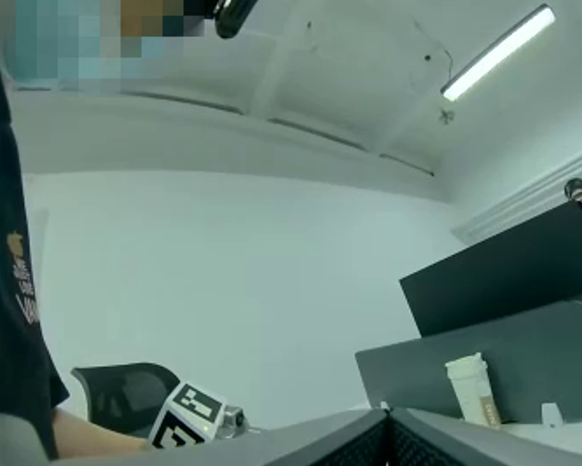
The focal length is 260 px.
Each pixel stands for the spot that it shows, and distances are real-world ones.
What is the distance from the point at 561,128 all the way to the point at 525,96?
2.149ft

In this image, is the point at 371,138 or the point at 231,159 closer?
the point at 231,159

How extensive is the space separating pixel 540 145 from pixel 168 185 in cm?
367.0

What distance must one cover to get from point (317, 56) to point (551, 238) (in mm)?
2662

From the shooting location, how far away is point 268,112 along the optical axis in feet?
9.313

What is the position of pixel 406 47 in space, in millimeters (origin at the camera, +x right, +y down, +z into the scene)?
(947, -1844, 2194)

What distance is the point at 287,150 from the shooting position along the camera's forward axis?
277.7 centimetres

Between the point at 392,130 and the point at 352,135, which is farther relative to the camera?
the point at 352,135

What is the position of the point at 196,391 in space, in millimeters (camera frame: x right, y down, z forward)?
(-124, 181, 294)

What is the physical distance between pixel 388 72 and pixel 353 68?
0.362 meters

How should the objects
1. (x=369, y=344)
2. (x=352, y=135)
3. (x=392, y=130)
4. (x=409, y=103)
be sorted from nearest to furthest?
(x=369, y=344) < (x=409, y=103) < (x=392, y=130) < (x=352, y=135)

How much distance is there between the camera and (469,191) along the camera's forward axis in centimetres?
303.6

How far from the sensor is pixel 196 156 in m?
2.364

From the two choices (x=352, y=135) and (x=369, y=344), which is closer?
(x=369, y=344)

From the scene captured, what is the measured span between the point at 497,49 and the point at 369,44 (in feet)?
3.772

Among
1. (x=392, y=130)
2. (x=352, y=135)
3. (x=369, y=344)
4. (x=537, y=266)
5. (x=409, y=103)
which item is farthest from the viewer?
(x=352, y=135)

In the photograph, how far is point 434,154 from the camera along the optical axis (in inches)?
139.16

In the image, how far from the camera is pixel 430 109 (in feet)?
9.202

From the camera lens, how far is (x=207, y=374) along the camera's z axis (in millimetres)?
1511

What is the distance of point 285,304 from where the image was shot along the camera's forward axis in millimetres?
1879

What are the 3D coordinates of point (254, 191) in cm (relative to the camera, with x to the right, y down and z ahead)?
(-31.1, -35.1, 234.6)

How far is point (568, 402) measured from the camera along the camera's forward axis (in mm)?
234

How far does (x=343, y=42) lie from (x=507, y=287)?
8.513ft
